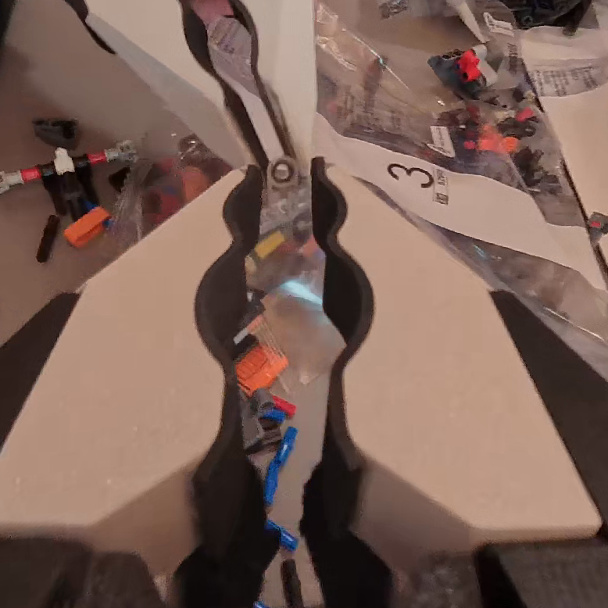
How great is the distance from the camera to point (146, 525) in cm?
6.8

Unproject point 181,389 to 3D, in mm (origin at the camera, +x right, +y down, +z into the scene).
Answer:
(-15, 10, 80)

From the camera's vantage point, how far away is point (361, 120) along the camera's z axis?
0.306 m

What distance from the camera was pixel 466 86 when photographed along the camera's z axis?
1.246ft

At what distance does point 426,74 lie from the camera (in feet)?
1.283

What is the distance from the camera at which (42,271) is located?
286 millimetres

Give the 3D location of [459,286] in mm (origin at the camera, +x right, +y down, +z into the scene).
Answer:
(24, -3, 97)

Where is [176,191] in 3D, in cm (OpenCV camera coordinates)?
(-6.6, -5.9, 31.6)

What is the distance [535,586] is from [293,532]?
7.90 inches

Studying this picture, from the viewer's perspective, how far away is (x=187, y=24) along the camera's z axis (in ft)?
0.498

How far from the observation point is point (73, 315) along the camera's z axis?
90mm

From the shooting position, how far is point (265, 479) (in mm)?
260

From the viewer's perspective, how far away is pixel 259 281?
0.293 meters
